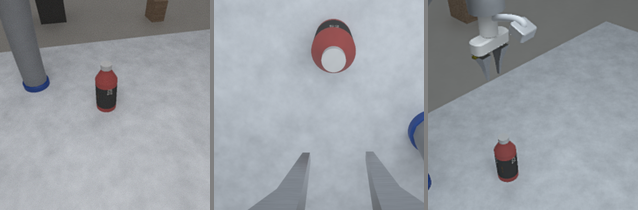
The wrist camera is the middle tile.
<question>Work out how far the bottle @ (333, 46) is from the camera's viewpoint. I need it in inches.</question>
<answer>13.1 in</answer>
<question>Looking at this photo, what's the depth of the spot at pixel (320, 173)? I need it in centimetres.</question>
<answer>59.2 cm</answer>
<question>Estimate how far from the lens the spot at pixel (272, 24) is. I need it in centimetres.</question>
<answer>46.4 cm</answer>
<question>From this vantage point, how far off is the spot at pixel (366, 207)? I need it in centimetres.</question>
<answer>62.8 cm</answer>
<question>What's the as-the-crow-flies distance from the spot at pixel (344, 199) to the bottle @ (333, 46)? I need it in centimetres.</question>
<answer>41.0 cm</answer>
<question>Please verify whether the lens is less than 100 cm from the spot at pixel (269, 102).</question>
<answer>yes</answer>
